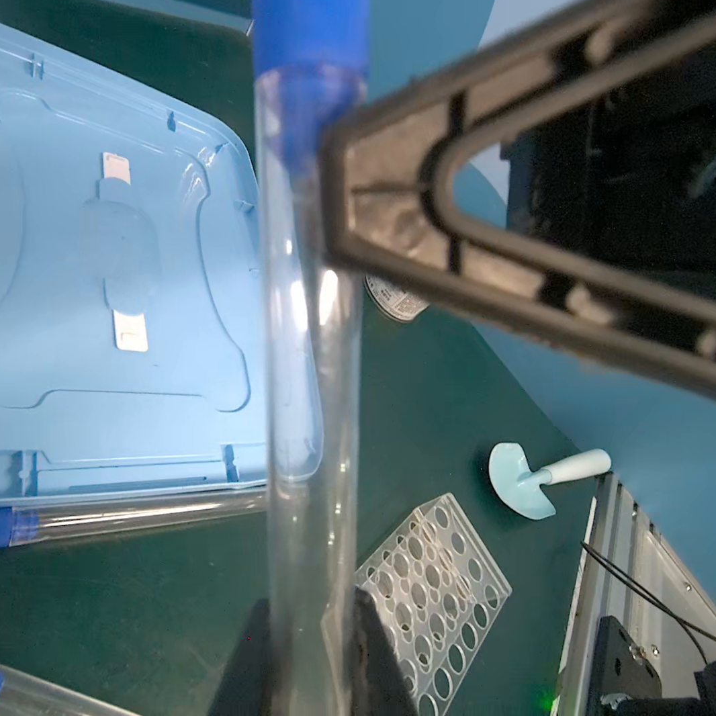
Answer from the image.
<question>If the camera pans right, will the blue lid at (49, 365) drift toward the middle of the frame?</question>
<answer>no</answer>
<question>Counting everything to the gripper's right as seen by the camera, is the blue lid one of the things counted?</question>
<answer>no</answer>
